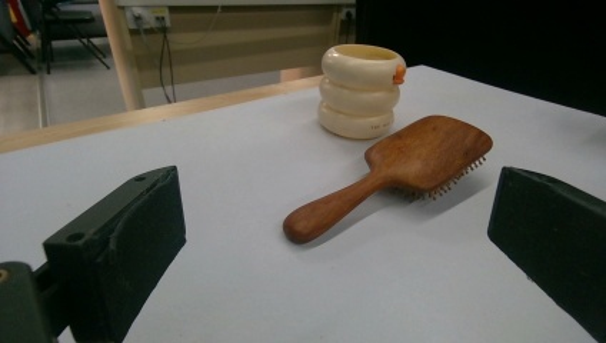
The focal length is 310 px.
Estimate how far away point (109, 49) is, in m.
3.05
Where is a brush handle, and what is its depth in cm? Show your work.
Pixel: (310, 220)
Edges: (328, 195), (342, 218)
Apparent size = sqrt((342 - 328)^2 + (218 - 195)^2) = 27 px
Real size ≈ 2.3 cm
Depth = focal length * real size / apparent size = 310 * 2.3 / 27 = 26.4 cm
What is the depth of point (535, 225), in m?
0.08
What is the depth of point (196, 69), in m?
1.55
